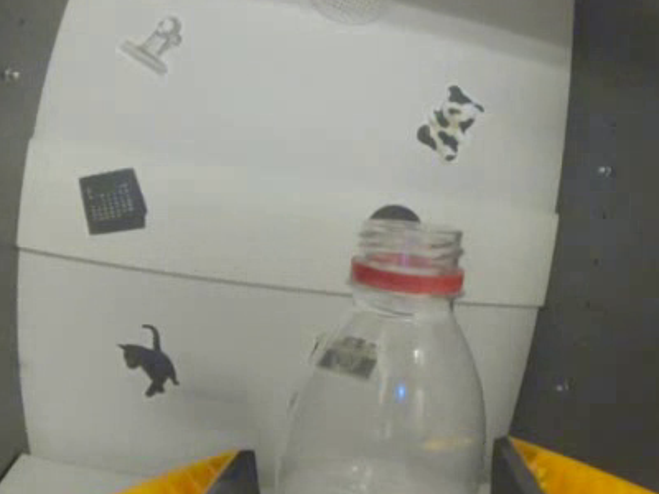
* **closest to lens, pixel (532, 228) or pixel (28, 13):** pixel (28, 13)
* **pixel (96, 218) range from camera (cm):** 31.2
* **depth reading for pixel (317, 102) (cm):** 32.8
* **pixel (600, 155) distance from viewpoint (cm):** 31.3
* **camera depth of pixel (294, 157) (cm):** 33.1
